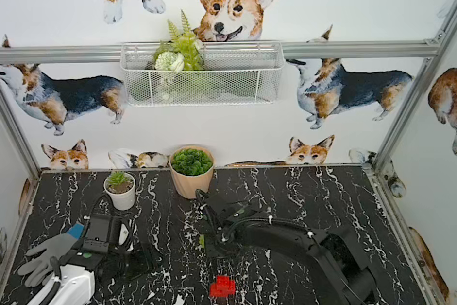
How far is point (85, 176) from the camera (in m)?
1.238
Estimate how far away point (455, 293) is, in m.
0.943
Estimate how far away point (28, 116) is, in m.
1.110
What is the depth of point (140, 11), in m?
0.891
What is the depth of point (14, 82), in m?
1.021
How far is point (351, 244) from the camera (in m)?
0.594
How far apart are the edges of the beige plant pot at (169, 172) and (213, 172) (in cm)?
13.1
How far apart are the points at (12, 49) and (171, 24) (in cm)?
44.3
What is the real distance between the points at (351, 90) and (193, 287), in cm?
73.3
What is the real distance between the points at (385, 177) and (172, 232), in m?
0.777
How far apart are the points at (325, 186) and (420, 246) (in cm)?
32.6
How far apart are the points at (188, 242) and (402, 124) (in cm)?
75.6
